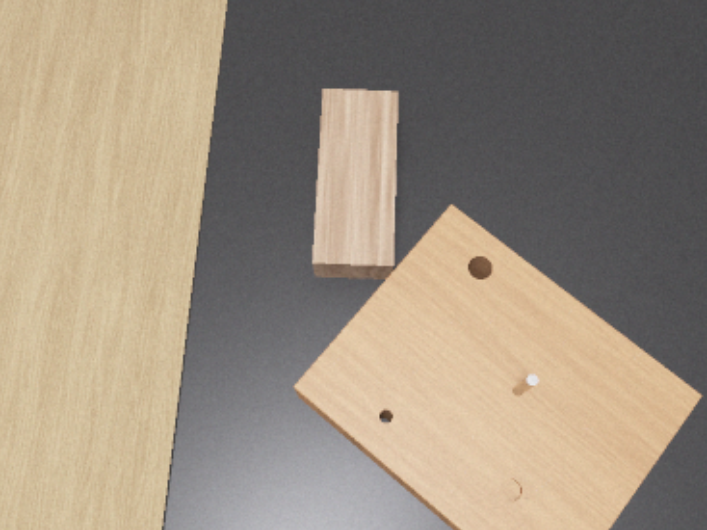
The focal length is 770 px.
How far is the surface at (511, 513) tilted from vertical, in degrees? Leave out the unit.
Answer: 90
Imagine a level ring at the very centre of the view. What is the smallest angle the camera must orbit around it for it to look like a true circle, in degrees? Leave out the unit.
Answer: 17
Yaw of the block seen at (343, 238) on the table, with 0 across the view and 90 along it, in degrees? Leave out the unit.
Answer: 88
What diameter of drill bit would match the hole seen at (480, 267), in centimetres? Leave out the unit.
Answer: 1.6
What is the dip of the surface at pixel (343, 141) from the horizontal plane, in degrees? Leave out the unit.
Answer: 0
